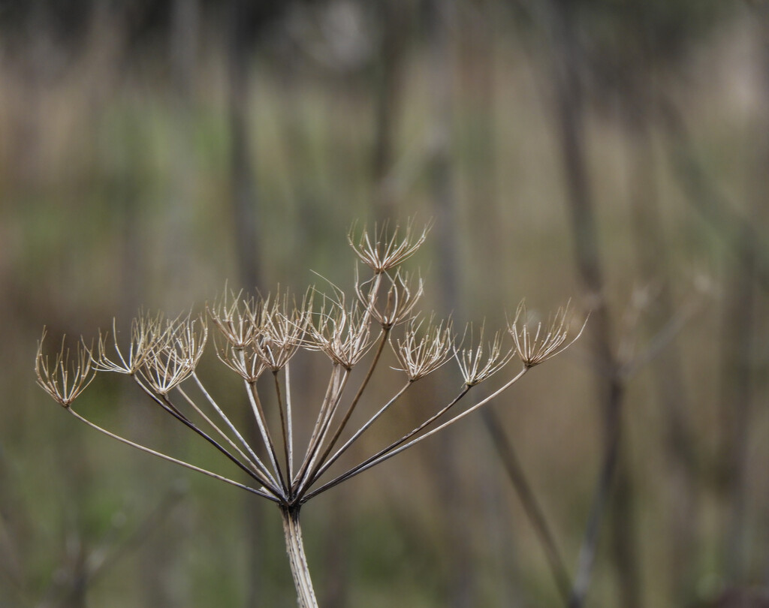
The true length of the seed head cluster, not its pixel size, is 0.146 metres.
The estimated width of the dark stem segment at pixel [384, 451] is 0.002 metres.
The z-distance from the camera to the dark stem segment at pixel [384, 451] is 0.243 metres.
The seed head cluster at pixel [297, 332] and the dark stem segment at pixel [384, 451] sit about 0.038 metres from each other.
